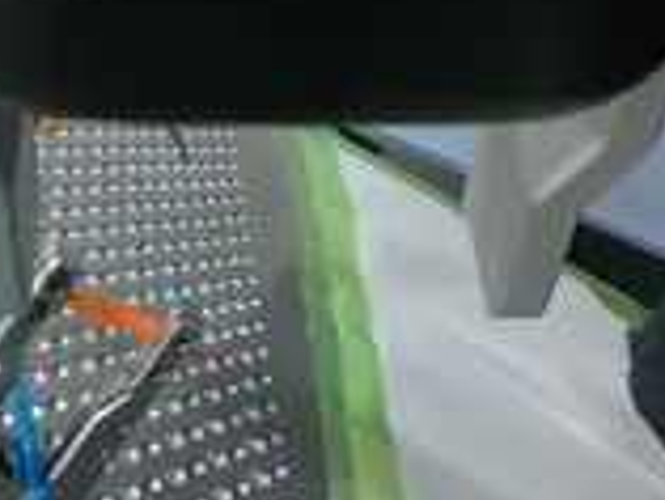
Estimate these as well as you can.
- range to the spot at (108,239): 576 millimetres
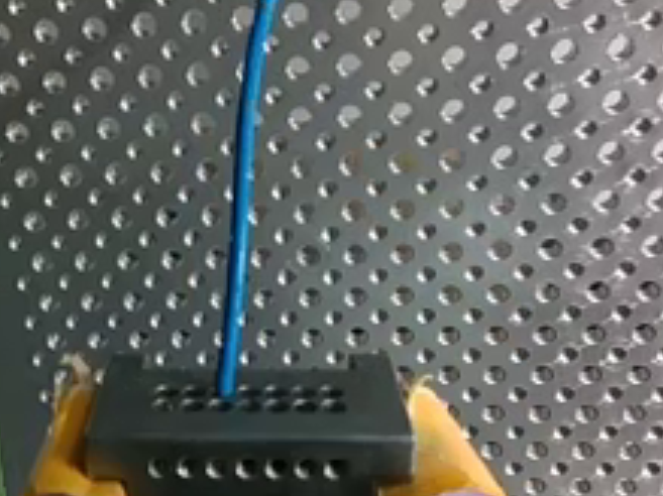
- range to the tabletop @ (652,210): 383 millimetres
